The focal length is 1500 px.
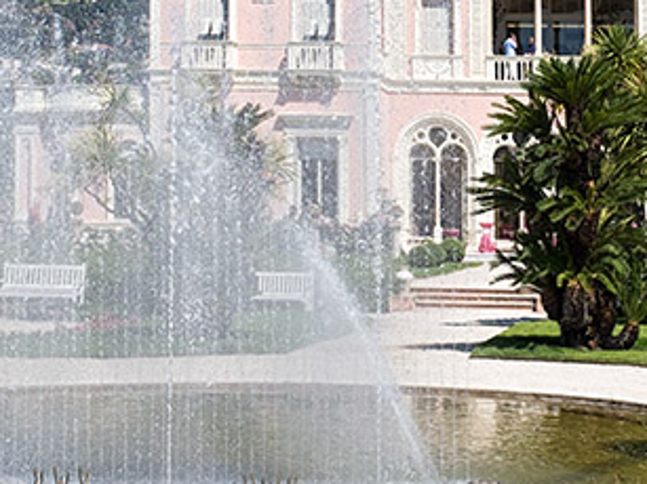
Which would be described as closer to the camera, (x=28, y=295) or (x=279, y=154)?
(x=28, y=295)

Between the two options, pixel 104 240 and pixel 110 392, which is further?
pixel 104 240

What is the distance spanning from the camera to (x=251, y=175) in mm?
29860

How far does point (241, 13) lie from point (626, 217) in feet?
63.5

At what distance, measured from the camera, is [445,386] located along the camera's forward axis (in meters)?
15.5

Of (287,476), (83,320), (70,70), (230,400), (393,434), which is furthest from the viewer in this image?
(70,70)

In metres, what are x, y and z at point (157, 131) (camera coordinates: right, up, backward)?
(-3.37, 2.25, -30.50)

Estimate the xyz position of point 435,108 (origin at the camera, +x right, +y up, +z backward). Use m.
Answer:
(2.71, 3.25, -36.28)

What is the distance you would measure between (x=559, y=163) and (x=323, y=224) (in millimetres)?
15221

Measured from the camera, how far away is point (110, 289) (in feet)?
82.6

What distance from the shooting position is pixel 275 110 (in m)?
35.5

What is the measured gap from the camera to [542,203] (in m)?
18.1

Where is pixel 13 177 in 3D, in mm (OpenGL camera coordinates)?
(-7409, 1550, -36222)

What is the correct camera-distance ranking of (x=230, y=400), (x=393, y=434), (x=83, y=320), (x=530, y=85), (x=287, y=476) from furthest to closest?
1. (x=83, y=320)
2. (x=530, y=85)
3. (x=230, y=400)
4. (x=393, y=434)
5. (x=287, y=476)

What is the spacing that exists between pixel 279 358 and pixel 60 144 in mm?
17225

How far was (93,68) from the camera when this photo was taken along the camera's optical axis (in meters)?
32.9

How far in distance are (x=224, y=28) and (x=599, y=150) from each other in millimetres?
19310

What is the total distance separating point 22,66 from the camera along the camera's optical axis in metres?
37.6

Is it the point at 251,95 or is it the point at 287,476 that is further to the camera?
the point at 251,95

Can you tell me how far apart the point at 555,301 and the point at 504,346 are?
38.3 inches

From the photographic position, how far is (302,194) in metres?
35.0

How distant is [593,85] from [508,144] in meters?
15.7

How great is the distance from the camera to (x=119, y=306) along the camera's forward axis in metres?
24.5
